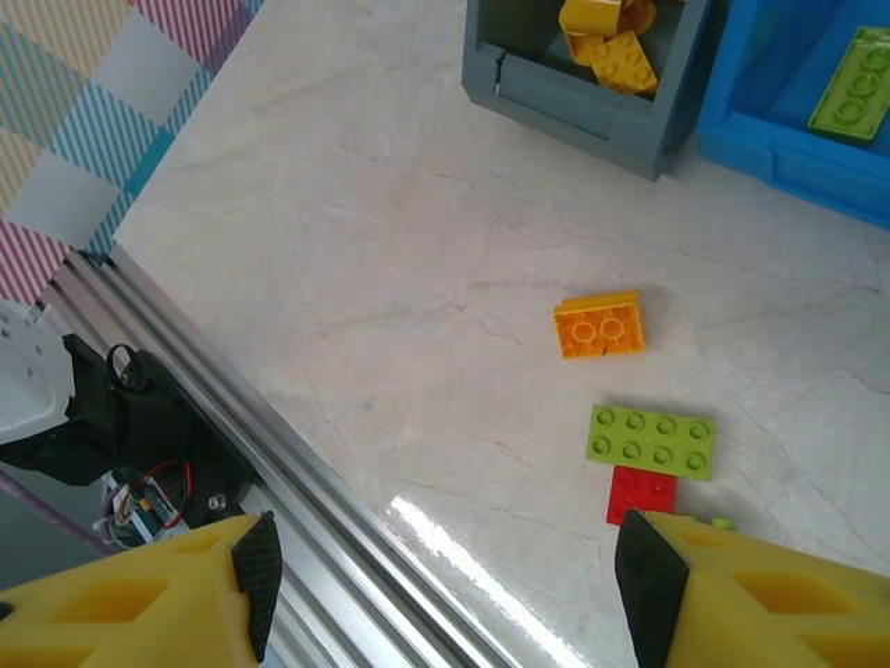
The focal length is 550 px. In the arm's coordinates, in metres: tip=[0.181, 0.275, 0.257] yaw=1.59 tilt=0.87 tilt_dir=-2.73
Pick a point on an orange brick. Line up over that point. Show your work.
Orange brick: pixel (600, 323)
Where the gripper would land: (626, 525)
Gap right in the picture ≈ 0.001 m
Gap up in the picture ≈ 0.111 m
Picture right, in the arm's axes = (cos(yaw), sin(yaw)) = (cos(1.59), sin(1.59)) = (-0.019, 1.000)
Picture up, in the arm's axes = (-sin(yaw), cos(yaw)) = (-1.000, -0.019)
Move = gap right × picture right + gap up × picture up = 0.001 × (-0.019, 1.000) + 0.111 × (-1.000, -0.019) = (-0.111, -0.001) m
Target = tip + move = (0.181, 0.275) + (-0.111, -0.001) = (0.070, 0.274) m
Distance to move = √((-0.111)² + (-0.001)²) = 0.111 m
Lined up before the move (within 0.02 m)? 0.111 ≥ 0.02, so no
